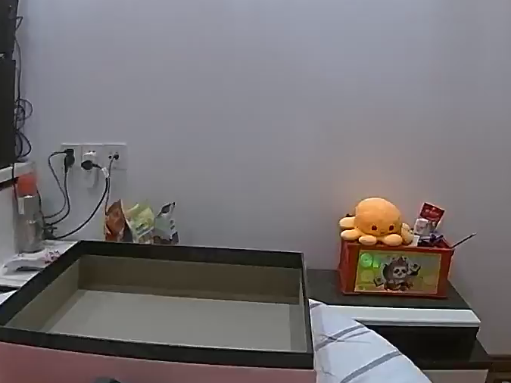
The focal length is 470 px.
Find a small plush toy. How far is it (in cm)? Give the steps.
Position in the image: (376, 219)
Opposite edges: (340, 221), (402, 221)
Size in pixels = 402 - 340 = 62 px
Actual size ≈ 18.6 cm
Depth = focal length * actual size / size in pixels = 470 * 18.6 / 62 = 141.0 cm
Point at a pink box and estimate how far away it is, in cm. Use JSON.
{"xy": [208, 332], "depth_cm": 45.3}
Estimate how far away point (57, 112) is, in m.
1.353
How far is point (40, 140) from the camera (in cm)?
137.4
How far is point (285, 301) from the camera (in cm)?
53.8
